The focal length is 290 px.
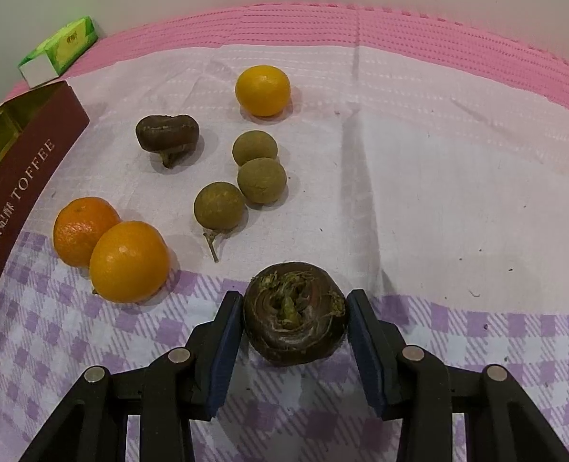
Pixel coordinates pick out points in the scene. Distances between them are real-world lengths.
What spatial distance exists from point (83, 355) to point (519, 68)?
49.0 centimetres

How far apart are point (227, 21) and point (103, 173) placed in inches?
10.68

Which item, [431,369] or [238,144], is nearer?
[431,369]

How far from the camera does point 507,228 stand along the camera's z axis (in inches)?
5.42

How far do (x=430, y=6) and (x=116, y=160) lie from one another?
0.43 m

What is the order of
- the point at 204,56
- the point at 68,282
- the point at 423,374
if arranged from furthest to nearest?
the point at 204,56 > the point at 68,282 > the point at 423,374

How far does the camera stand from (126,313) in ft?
0.43

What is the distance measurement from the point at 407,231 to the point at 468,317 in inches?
2.14

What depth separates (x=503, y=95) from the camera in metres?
0.20

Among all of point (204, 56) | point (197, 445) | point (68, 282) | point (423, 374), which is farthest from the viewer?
point (204, 56)

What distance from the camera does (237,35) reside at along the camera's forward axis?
28.2 centimetres

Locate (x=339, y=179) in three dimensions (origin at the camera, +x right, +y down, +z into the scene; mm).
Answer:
(31, -29, 161)

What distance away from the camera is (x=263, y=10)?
0.32 metres

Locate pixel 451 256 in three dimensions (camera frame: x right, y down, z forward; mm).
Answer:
(86, 13, 133)

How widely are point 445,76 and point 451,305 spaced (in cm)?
21.7

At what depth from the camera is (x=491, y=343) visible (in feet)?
0.35

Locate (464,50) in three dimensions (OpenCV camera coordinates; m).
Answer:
(0.210, -0.211, 0.247)

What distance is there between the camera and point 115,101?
0.23 m

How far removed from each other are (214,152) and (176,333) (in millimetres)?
113

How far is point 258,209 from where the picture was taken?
0.16 m

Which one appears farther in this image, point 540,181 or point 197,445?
point 540,181

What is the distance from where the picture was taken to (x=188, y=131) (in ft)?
0.54

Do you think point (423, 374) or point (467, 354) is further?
point (467, 354)
